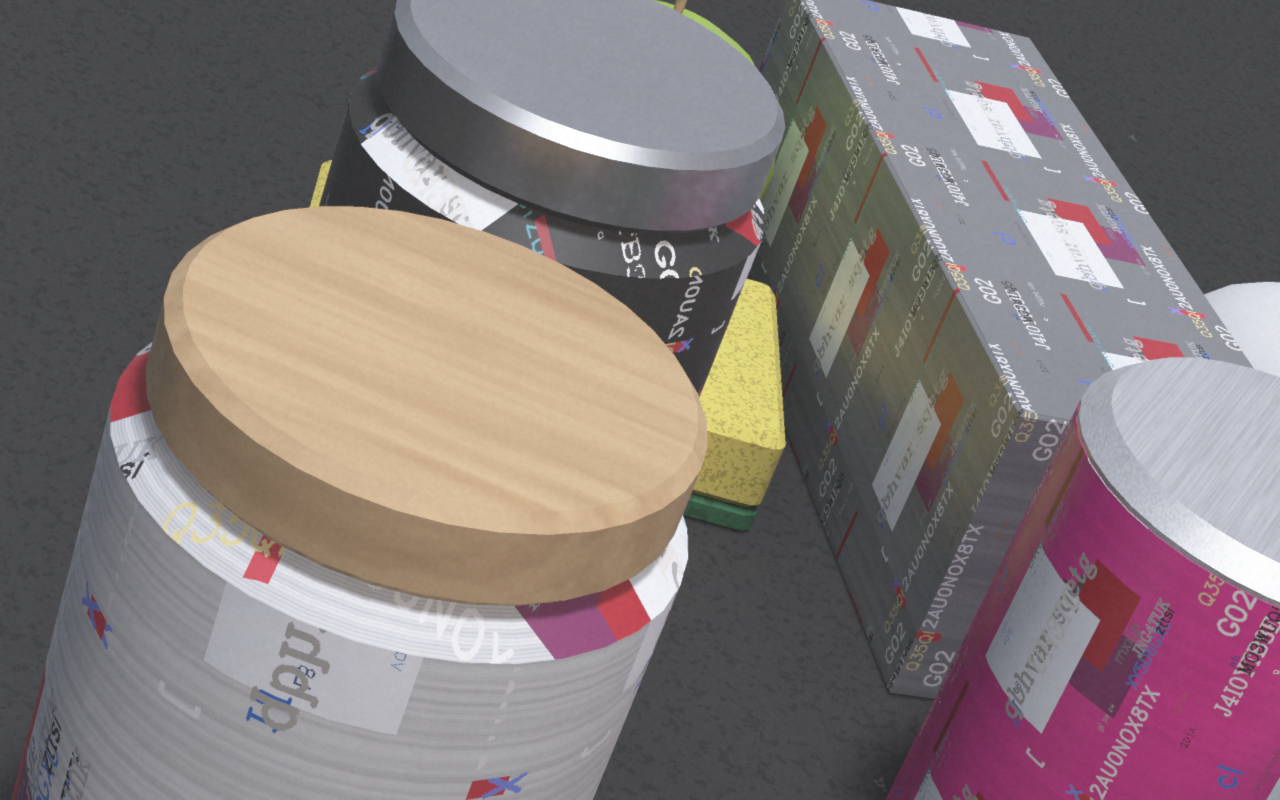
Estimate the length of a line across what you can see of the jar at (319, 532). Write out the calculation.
Real span ≈ 7.8 cm
Opposite edges: (93, 476), (665, 619)
Span in the image = √((665 - 93)² + (619 - 476)²) = 590 px
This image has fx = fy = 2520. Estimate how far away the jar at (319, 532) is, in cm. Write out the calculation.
Depth = focal length × real span / span in the image = 2520 × 7.8 / 590 = 33.3 cm
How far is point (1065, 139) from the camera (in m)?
0.612
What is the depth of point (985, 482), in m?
0.495
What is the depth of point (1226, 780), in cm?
40.3
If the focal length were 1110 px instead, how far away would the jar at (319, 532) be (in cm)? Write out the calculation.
Depth = focal length × real span / span in the image = 1110 × 7.8 / 590 = 14.7 cm
